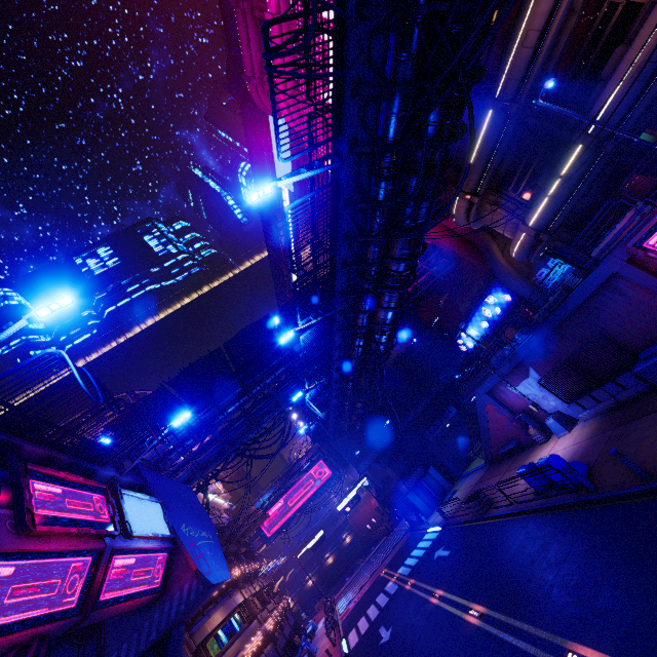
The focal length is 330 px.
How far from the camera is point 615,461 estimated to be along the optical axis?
1177 cm

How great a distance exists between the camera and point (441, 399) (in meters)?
40.5

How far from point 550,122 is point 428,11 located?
41.9 ft

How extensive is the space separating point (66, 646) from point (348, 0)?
21541mm

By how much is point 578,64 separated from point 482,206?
314 inches

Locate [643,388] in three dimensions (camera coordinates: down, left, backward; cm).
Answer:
(252, -1321, -1380)

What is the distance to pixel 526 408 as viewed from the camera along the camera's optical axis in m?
20.7

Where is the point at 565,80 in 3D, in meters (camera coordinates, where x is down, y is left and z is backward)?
(-11.47, -10.95, -15.20)

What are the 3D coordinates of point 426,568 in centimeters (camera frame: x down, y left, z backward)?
(1564, -640, -2144)

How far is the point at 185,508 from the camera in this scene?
17016 millimetres

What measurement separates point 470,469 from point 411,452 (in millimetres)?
6757

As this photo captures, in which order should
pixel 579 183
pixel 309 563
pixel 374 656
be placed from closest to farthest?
pixel 579 183 < pixel 374 656 < pixel 309 563

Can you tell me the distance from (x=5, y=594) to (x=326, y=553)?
71.7 m

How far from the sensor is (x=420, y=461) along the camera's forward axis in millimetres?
35719

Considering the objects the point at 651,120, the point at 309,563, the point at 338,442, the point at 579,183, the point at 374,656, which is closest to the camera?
the point at 651,120

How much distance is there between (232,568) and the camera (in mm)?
28688

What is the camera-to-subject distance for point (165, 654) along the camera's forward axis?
12797 mm

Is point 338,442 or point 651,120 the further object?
point 338,442

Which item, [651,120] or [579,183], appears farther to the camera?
[579,183]

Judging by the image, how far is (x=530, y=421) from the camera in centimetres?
2003

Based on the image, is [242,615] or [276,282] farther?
[276,282]

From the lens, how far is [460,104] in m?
9.39

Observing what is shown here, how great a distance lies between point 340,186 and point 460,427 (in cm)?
3329
